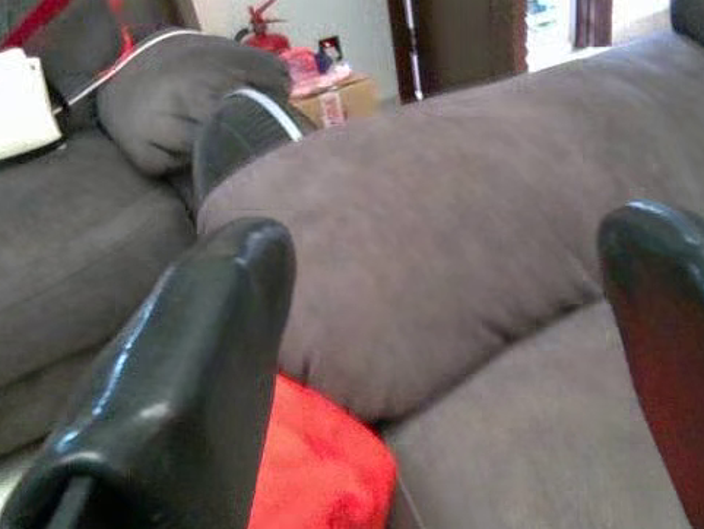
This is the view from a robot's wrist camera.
Is the point at x=319, y=382 at less than 0.9 metres from the camera?
=> yes
Estimate how far from the lens the point at x=120, y=127 is. Measure in m.
=> 0.989 metres
Estimate depth: the point at x=173, y=82. Measure in m.
=> 0.930 metres
Check which of the point at x=194, y=326 and the point at x=304, y=161 is farther from the camera.
=> the point at x=304, y=161
How far does the armrest located at x=485, y=193 lie from the point of view of this shot? Measure in m.
=> 0.466 metres
So is the point at x=230, y=130 further from the camera than 0.33 metres, would you say?
=> yes
distance the armrest located at x=485, y=193 and the point at x=376, y=186
Measure in m.
=> 0.087 metres
How far into the scene is the point at x=376, y=186, counting from the camera? Measure in m.
=> 0.465 metres
